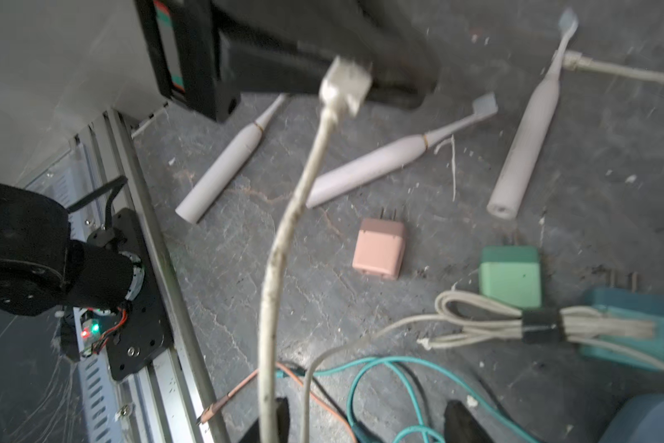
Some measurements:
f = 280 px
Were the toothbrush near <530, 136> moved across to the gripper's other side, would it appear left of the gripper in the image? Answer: yes
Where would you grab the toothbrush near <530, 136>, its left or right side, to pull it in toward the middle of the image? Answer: left
